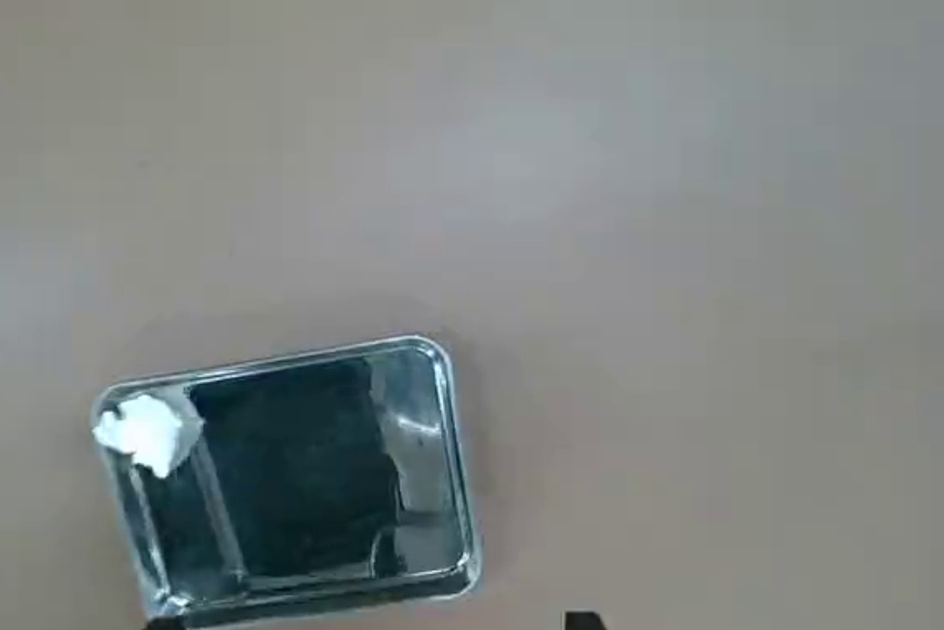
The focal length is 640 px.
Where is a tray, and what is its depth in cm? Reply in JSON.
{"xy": [290, 482], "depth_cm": 48.2}
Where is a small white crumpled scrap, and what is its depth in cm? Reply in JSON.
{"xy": [147, 432], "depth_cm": 47.6}
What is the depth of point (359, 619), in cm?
50.6
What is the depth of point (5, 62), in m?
0.43
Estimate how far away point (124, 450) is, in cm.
48.0
